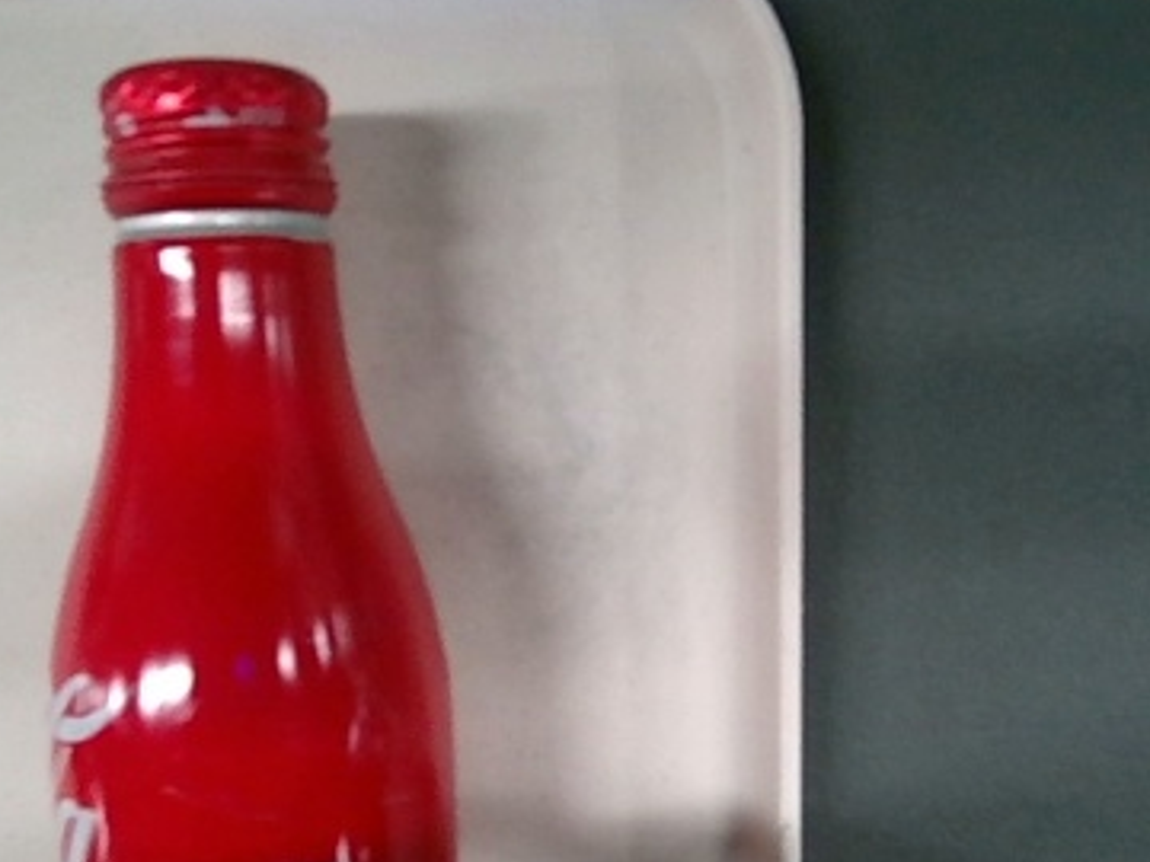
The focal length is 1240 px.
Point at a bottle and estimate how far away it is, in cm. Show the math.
Pixel: (250, 729)
Edge pixels: (56, 682), (445, 664)
Span in pixels = √((445 − 56)² + (682 − 664)²) = 389 px
Physical span ≈ 4.7 cm
Distance from the camera = focal length × physical span / span in pixels = 1240 × 4.7 / 389 = 15.0 cm
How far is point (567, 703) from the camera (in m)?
0.19
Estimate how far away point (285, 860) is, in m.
0.14
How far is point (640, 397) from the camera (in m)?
0.18
